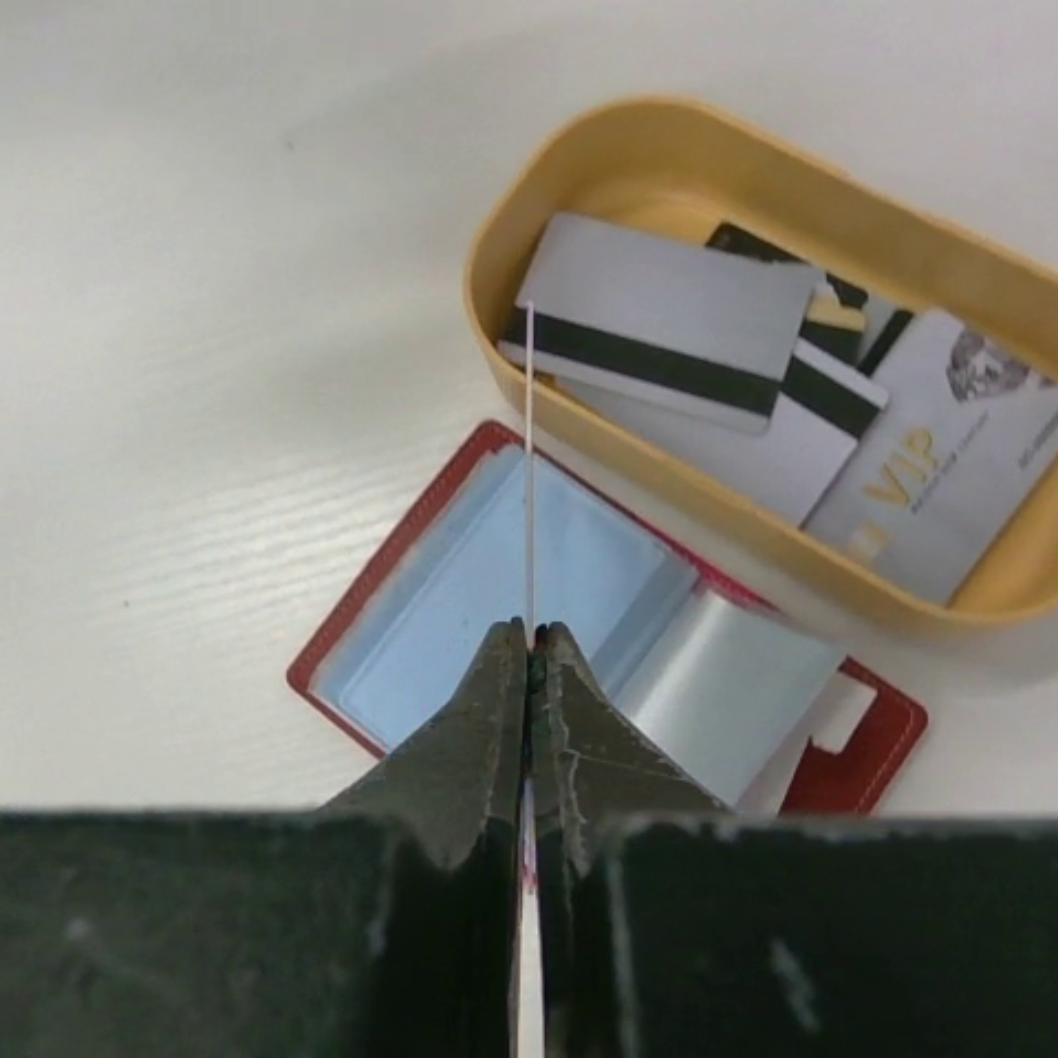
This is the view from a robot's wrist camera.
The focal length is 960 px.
1. With the card holder at pixel (x=691, y=649) as the fixed target, is the tan tray at pixel (x=664, y=166) moved down or up in the image?
[A] up
[B] down
[B] down
2. Which direction must the card holder at pixel (x=691, y=649) be moved, horizontally, to be centred in the photograph?
[A] left
[B] right
[A] left
